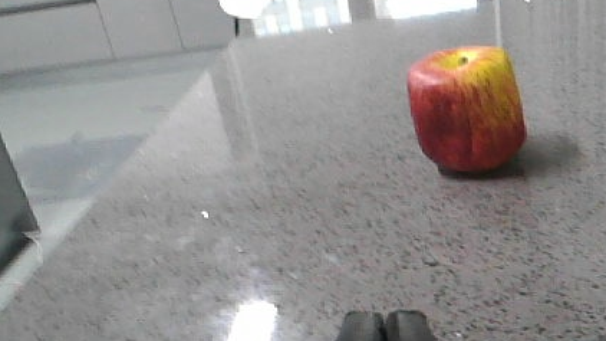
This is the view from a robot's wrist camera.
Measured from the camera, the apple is 386 millimeters away.
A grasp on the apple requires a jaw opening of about 62 millimeters.
